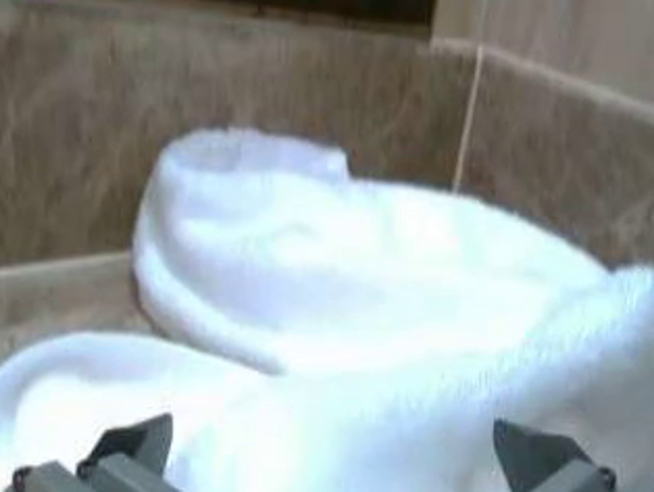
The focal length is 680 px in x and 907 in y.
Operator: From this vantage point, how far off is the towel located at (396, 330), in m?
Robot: 0.30 m
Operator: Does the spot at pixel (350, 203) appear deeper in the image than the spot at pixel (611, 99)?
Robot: Nope
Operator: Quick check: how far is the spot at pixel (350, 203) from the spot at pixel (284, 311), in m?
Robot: 0.08 m
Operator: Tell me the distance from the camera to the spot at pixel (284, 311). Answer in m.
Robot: 0.32 m
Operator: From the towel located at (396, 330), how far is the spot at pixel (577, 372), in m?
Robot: 0.09 m
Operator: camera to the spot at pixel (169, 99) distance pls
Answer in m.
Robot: 0.41 m
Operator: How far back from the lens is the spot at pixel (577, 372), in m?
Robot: 0.23 m
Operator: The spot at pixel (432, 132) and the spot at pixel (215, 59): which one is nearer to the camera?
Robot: The spot at pixel (215, 59)
